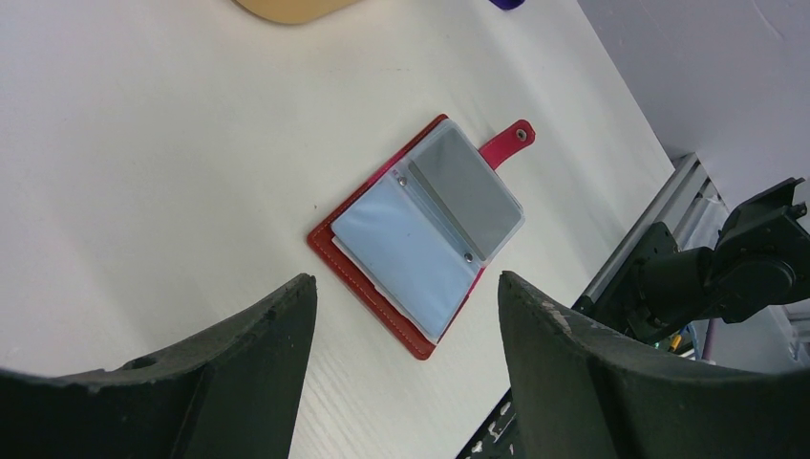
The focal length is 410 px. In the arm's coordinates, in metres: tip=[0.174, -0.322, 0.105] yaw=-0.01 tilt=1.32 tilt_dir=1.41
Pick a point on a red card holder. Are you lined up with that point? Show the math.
Red card holder: at (516, 138)
Spot straight below the gripper: (316, 323)
Error right in the image ~ 0.137 m
Error up in the image ~ 0.150 m
Image right, in the arm's axes = (cos(yaw), sin(yaw)) = (cos(-0.01), sin(-0.01)) = (1.000, -0.010)
Image up, in the arm's axes = (-sin(yaw), cos(yaw)) = (0.010, 1.000)
Move = error right * image right + error up * image up = 0.137 * (1.000, -0.010) + 0.150 * (0.010, 1.000) = (0.139, 0.149) m
Goal = tip + move = (0.174, -0.322) + (0.139, 0.149) = (0.313, -0.173) m
Length of the move = sqrt(0.139**2 + 0.149**2) = 0.204 m
Lined up (within 0.02 m)? 0.204 >= 0.02, so no
